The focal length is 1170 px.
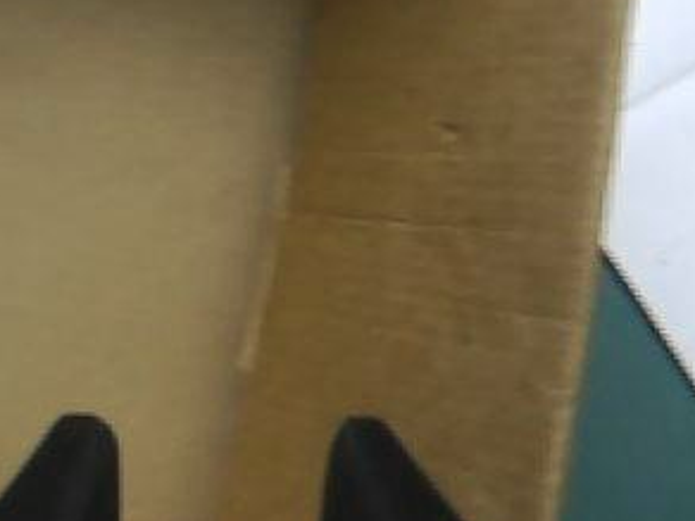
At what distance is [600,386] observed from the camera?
13.65 inches

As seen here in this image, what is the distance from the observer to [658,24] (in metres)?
0.51

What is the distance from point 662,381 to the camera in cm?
34.8

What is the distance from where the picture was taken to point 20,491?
0.10 meters

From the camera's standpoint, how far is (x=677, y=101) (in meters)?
0.48

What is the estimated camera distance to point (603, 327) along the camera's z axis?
1.140ft

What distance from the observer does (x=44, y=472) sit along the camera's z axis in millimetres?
102

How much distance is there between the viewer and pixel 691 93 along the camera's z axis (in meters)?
0.49
